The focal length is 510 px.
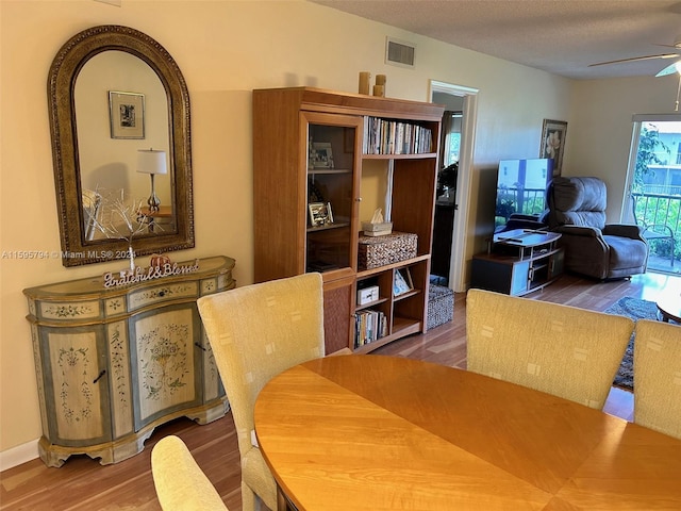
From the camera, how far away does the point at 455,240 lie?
5113mm

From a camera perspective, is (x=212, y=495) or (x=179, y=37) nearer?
(x=212, y=495)

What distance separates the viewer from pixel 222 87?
9.07ft

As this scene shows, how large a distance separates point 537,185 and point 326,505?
526cm

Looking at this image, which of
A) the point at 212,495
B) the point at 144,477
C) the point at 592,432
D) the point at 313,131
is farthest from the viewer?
the point at 313,131

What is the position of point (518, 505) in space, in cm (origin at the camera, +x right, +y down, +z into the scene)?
(37, 52, 105)

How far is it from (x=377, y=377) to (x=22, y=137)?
175 centimetres

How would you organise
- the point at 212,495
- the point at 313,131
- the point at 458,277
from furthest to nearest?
1. the point at 458,277
2. the point at 313,131
3. the point at 212,495

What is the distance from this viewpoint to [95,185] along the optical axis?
2.33 m

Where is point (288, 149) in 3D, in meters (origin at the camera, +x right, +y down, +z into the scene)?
(-0.28, -0.57, 2.75)

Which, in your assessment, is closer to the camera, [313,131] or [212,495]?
[212,495]

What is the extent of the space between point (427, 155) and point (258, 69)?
1.41 metres

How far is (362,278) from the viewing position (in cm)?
347

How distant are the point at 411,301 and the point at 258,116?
197 cm

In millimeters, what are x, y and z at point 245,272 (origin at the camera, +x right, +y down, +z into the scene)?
(-576, 100, 3064)

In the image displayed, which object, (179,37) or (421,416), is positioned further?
(179,37)

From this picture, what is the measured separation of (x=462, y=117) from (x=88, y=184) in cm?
360

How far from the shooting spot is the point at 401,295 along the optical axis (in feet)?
12.6

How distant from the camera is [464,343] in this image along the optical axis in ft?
12.8

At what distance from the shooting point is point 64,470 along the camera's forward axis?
2285mm

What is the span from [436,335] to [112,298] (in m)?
2.60

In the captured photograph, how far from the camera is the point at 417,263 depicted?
397 centimetres

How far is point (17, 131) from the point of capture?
2086mm
